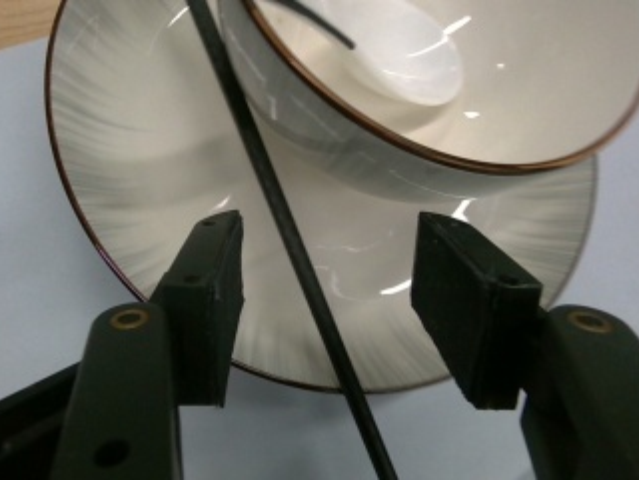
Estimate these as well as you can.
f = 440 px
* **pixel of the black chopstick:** column 282, row 215
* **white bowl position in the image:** column 502, row 91
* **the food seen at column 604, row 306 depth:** No food visible.
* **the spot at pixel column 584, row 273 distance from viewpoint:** 7.5 inches.
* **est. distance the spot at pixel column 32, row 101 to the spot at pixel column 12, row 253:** 2.1 inches.
